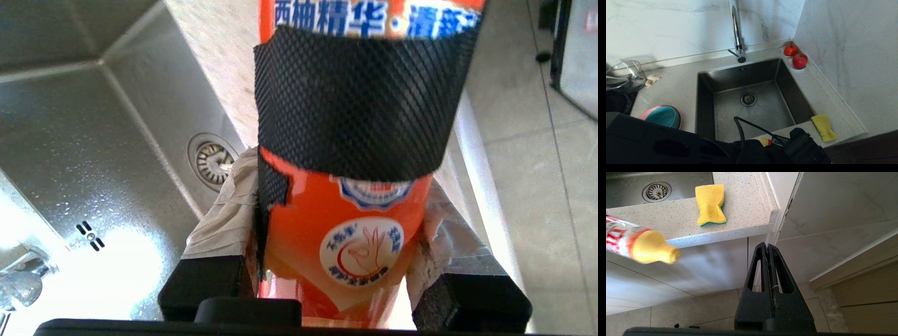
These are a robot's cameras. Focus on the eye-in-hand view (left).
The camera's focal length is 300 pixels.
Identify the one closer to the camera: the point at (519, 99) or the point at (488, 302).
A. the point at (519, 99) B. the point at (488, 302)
B
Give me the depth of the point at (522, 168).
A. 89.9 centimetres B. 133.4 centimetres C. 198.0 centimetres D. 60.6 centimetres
A
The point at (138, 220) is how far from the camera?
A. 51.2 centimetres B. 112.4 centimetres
A
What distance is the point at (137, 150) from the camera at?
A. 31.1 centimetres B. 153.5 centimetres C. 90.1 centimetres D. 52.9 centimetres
D
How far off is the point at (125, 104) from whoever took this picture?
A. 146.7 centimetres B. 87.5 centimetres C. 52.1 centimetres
C
